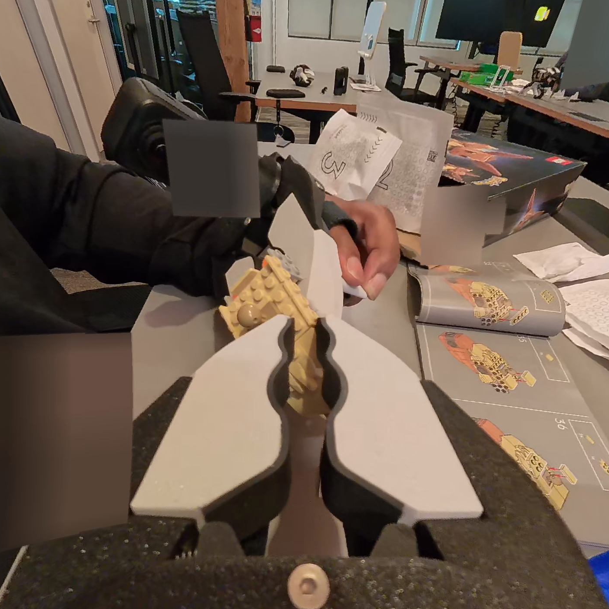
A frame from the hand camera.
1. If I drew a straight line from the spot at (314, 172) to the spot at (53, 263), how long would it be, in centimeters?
36.1 cm
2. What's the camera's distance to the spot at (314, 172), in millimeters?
Estimated at 551 mm.
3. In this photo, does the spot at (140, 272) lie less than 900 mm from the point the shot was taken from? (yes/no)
yes
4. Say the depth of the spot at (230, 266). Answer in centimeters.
About 23.7 cm from the camera.
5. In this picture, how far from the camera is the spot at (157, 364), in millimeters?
Approximately 282 mm.
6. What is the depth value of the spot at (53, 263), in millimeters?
Roughly 380 mm from the viewpoint.
